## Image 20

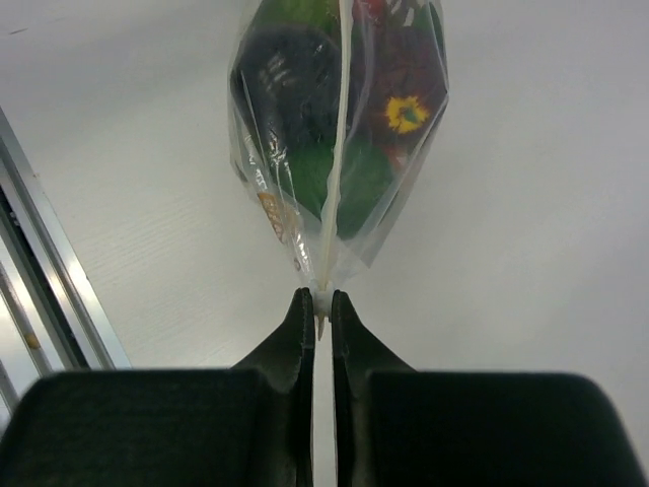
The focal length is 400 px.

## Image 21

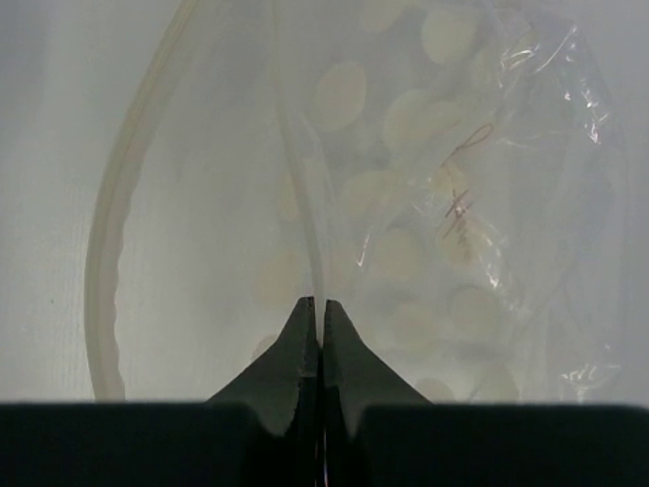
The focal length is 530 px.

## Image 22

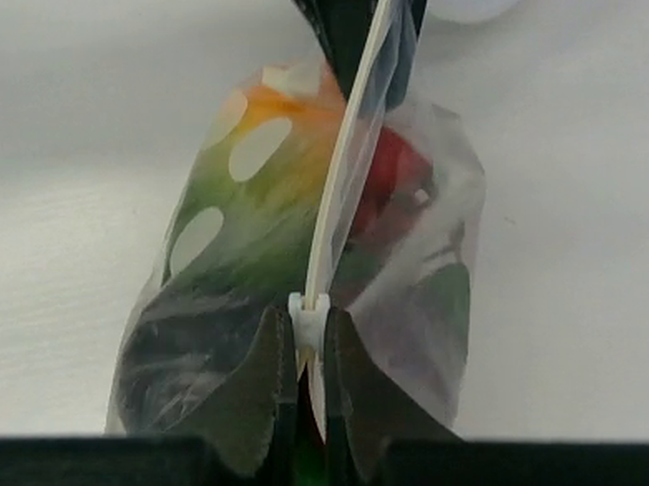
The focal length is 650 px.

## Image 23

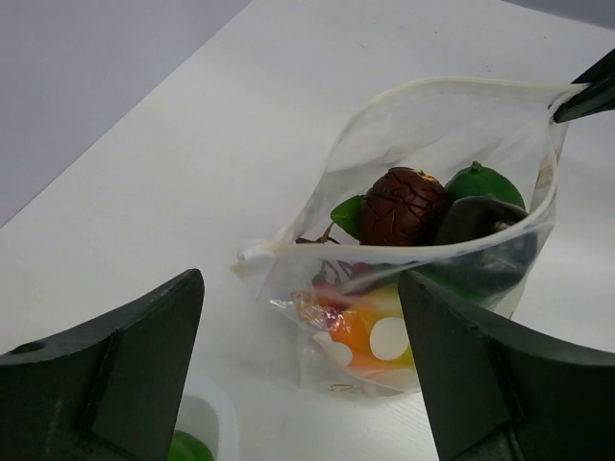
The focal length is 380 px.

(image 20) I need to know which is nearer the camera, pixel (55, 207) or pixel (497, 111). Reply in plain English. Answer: When pixel (55, 207) and pixel (497, 111) are compared by distance to the camera, the closer is pixel (55, 207).
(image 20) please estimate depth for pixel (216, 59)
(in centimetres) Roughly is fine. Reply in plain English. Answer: The z-distance from the camera to pixel (216, 59) is 39 cm.
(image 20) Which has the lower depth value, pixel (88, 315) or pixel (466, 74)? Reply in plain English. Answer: Of pixel (88, 315) and pixel (466, 74), nearest the camera position is pixel (88, 315).
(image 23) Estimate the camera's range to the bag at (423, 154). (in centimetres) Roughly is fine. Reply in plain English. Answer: Measured from the camera, the bag at (423, 154) is 27 cm away.
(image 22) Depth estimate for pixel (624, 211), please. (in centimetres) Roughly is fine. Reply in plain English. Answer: Pixel (624, 211) sits 43 cm from the camera.
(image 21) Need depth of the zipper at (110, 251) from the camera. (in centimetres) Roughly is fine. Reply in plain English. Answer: Along the camera's viewing axis, the zipper at (110, 251) is 29 cm out.
